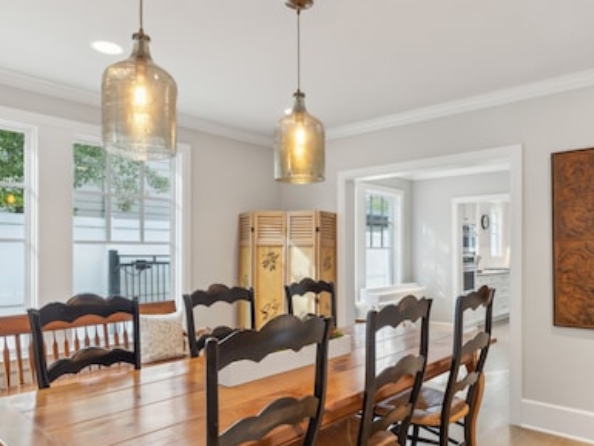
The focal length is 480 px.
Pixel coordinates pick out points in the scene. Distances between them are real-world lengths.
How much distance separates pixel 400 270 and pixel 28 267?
540cm

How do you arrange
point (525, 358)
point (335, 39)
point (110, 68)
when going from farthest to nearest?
point (525, 358) → point (335, 39) → point (110, 68)

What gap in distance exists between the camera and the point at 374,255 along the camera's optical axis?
720 centimetres

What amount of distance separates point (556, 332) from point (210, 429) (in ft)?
9.96

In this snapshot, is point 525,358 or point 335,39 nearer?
point 335,39

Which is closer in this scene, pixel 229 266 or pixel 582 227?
pixel 582 227

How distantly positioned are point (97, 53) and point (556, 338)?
12.1 ft

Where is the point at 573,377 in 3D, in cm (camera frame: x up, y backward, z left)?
(-112, -328, -200)

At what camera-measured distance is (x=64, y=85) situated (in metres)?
3.74

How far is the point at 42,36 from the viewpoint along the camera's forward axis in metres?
2.92

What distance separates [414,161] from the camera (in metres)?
4.25

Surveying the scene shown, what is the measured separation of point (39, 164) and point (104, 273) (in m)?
0.97

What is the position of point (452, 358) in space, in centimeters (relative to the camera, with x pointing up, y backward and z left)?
(-68, -230, -78)

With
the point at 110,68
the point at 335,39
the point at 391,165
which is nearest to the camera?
the point at 110,68

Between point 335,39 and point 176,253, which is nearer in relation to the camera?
point 335,39

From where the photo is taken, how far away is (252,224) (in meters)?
4.86

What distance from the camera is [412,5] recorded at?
97.2 inches

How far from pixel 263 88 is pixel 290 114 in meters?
1.45

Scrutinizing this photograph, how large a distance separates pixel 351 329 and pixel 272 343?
2.06 m

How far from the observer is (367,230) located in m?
7.18

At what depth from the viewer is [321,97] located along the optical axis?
12.9 ft

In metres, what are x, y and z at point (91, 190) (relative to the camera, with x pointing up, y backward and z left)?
(0.25, -4.02, 1.65)

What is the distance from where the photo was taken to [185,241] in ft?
14.7
